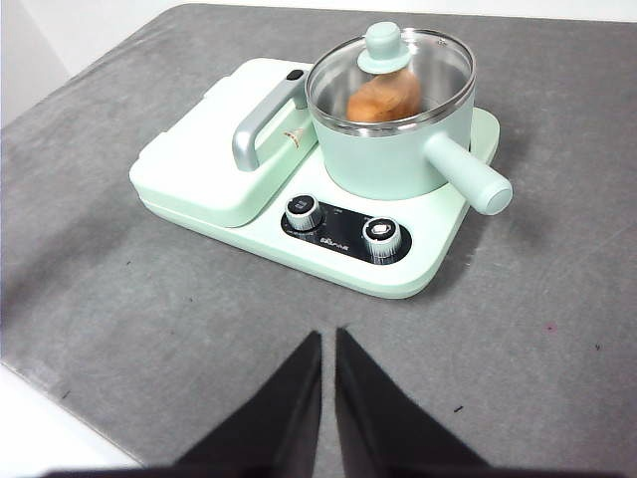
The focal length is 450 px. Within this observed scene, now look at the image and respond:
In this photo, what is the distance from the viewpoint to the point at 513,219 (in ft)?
1.53

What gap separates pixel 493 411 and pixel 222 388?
231 mm

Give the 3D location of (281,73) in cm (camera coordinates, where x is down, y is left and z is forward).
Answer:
(-21.0, 5.8, 57.4)

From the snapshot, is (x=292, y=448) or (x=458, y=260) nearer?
(x=292, y=448)

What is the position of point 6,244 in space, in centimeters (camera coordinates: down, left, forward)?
(0.9, 42.6, 60.0)

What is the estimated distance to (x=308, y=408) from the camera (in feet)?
0.30

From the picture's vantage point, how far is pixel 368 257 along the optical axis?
399 mm

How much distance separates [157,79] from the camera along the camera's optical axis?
823 mm

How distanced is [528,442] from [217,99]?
492mm

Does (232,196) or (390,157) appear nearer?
(390,157)

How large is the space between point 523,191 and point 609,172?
9.2 centimetres

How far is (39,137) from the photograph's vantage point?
766mm

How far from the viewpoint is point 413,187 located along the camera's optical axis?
1.398 feet

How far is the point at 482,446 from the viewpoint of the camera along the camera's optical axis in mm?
337

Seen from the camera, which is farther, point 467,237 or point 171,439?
point 467,237

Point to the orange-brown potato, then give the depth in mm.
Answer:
(383,97), 411 mm

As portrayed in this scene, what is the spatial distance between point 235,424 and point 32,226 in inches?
26.05

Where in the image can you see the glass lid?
(389, 63)

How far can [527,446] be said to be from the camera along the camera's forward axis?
332 millimetres
